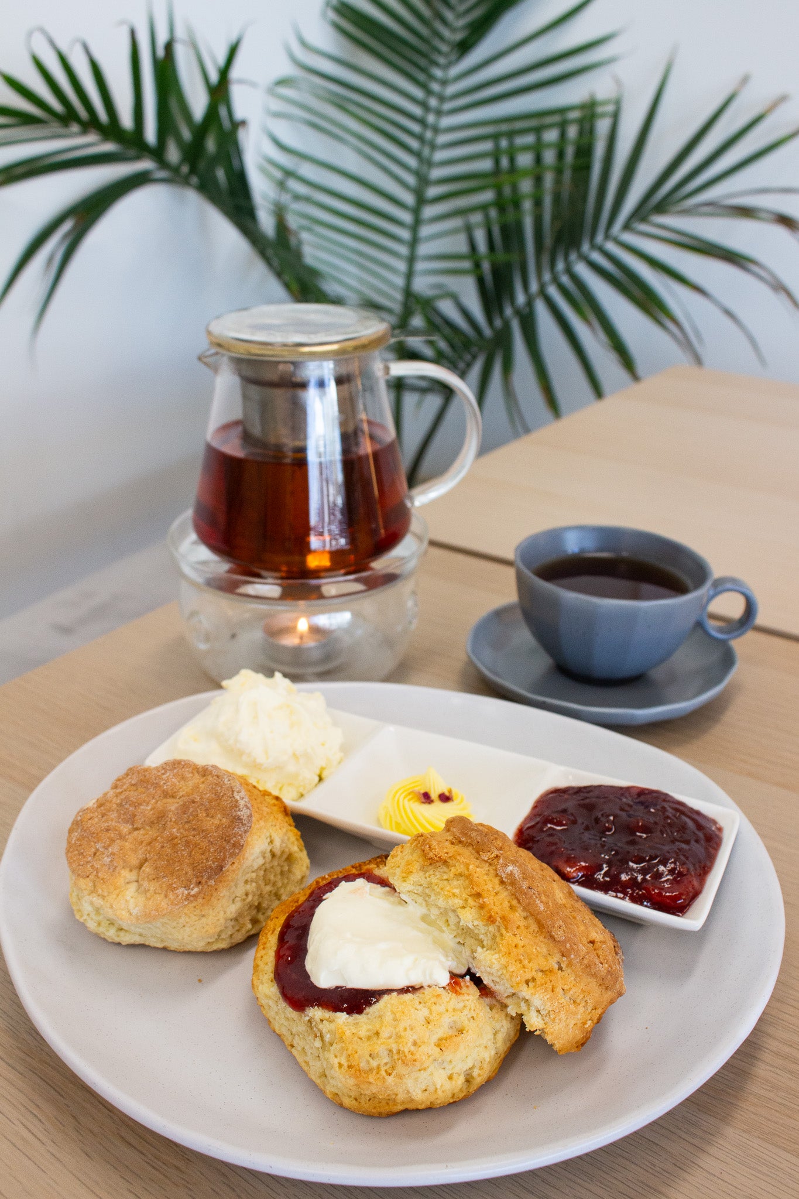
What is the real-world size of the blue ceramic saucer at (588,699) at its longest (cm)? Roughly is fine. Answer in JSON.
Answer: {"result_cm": 13}
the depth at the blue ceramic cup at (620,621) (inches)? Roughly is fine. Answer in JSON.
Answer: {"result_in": 26}
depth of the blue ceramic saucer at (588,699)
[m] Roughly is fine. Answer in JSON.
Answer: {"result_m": 0.69}
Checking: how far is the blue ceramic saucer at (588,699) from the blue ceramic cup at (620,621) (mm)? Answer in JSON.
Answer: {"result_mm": 50}
